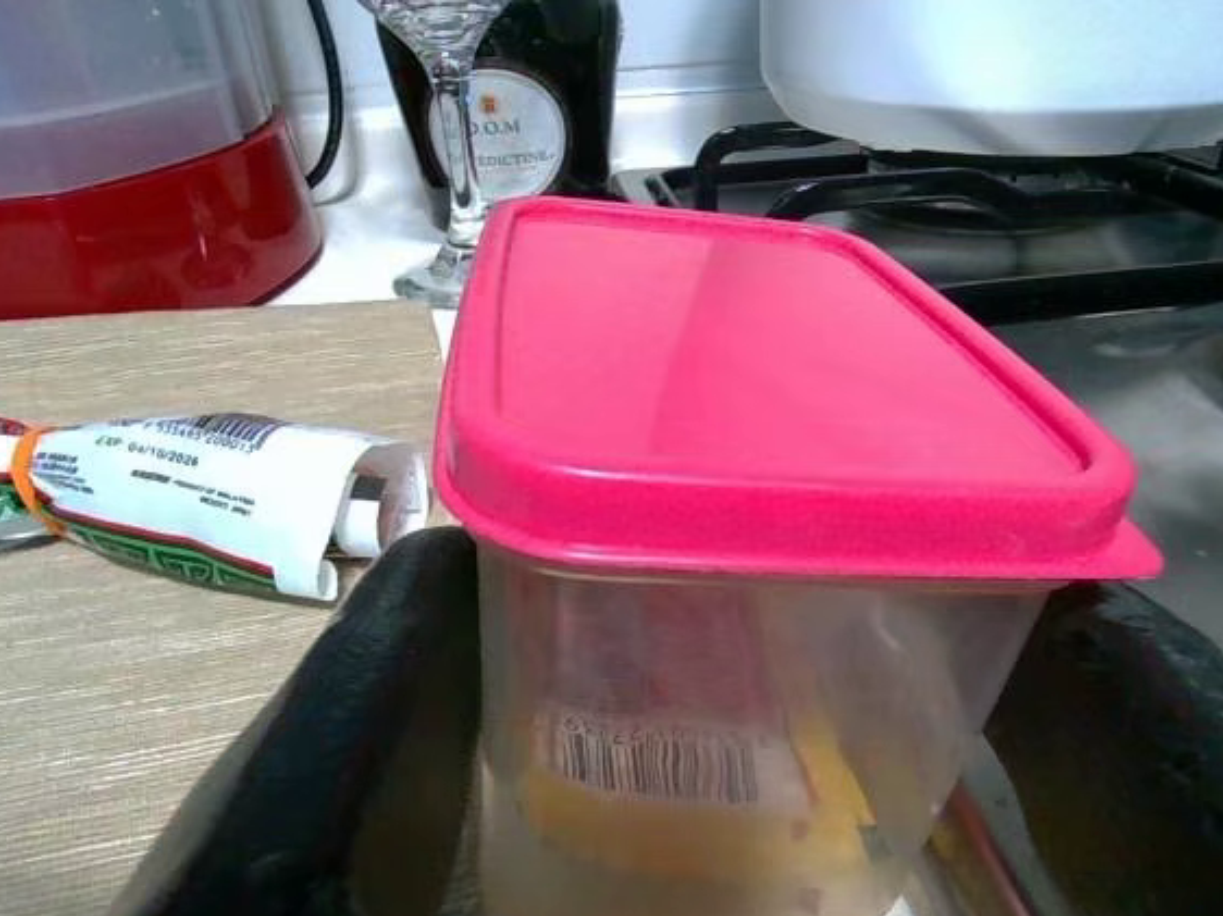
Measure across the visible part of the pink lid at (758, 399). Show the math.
Actual size ~ 6.2 cm
Endpoints: (450, 372), (1100, 430)
Size in pixels = sqrt((1100 - 450)**2 + (430 - 372)**2) = 653 px
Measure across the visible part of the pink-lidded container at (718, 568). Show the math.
Actual size ~ 5.6 cm
Endpoints: (482, 568), (1156, 568)
Size in pixels = 1156 - 482 = 674 px
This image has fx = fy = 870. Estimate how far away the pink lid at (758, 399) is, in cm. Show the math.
Distance from the camera = focal length * actual size / size in pixels = 870 * 6.2 / 653 = 8.3 cm
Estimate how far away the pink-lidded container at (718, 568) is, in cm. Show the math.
Distance from the camera = focal length * actual size / size in pixels = 870 * 5.6 / 674 = 7.2 cm
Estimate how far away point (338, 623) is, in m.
0.073
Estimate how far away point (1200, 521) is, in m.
0.170
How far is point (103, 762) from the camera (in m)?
0.133
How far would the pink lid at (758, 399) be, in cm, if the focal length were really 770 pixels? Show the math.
Distance from the camera = focal length * actual size / size in pixels = 770 * 6.2 / 653 = 7.3 cm
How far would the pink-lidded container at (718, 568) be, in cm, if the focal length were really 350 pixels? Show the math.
Distance from the camera = focal length * actual size / size in pixels = 350 * 5.6 / 674 = 2.9 cm
